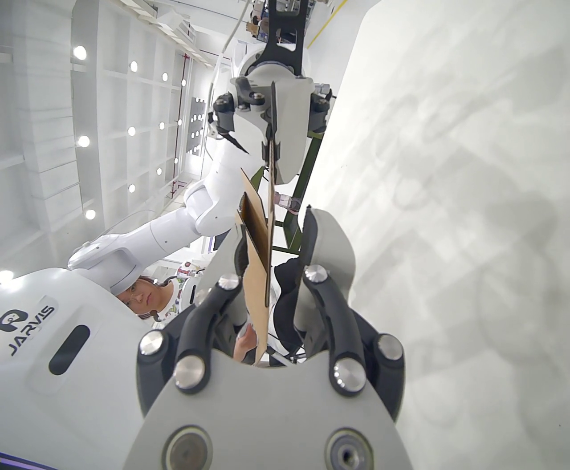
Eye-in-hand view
Of the surface at (201, 271) and the surface at (113, 156), the more distant from the viewpoint is the surface at (113, 156).
Of the surface at (90, 148) and the surface at (279, 418), the more distant from the viewpoint is the surface at (90, 148).
Of the surface at (487, 265) and the surface at (187, 163), the more distant from the viewpoint is the surface at (187, 163).
